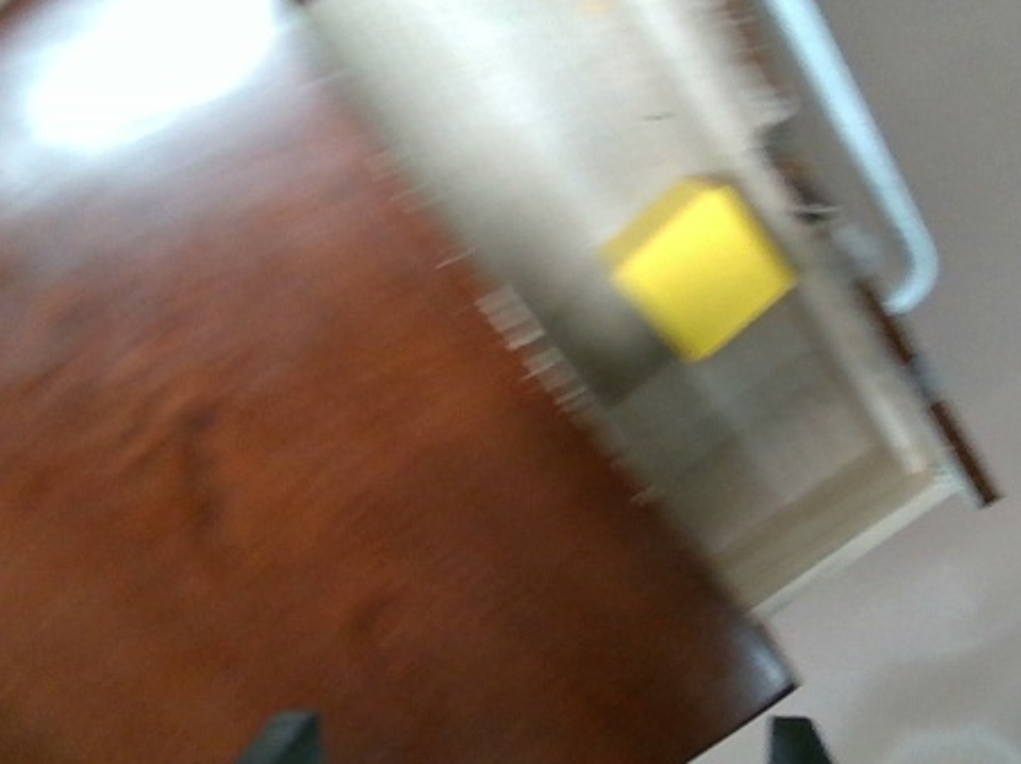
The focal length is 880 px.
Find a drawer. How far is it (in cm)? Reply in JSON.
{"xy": [546, 130], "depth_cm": 35.6}
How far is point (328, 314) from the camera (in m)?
0.275
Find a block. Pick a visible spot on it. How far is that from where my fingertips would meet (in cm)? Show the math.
Where the fingertips would meet: at (545, 745), depth ≈ 16.4 cm
Block: at (703, 267), depth ≈ 33.2 cm
Forward = object depth - fingertip depth = 33.2 - 16.4 = 16.8 cm
Right of the fingertips ≈ 4.9 cm
Down from the fingertips ≈ -11.7 cm
Total distance = sqrt(forward^2 + right^2 + down^2) = sqrt(16.8^2 + 4.9^2 + (-11.7)^2) = 21.1 cm
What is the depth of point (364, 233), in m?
0.268
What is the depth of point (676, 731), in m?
0.353
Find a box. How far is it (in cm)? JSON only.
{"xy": [208, 428], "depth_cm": 28.2}
